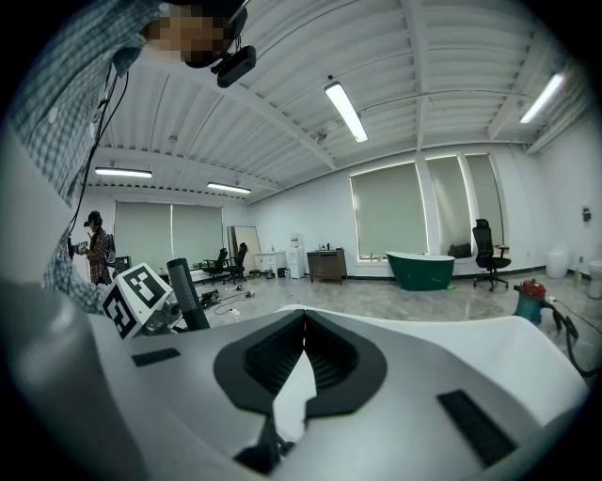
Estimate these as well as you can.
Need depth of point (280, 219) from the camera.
Point (280, 219) sits about 4.621 meters away.
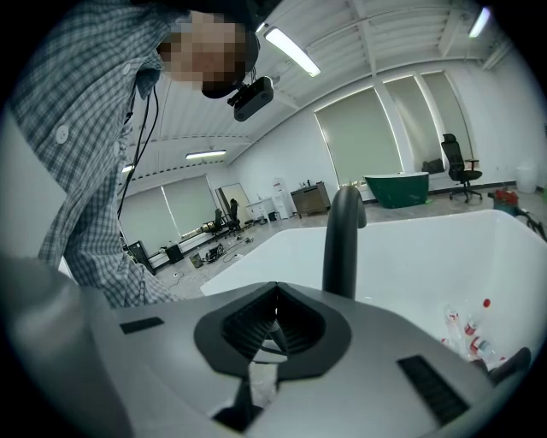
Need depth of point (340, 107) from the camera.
Point (340, 107) sits about 2.315 meters away.
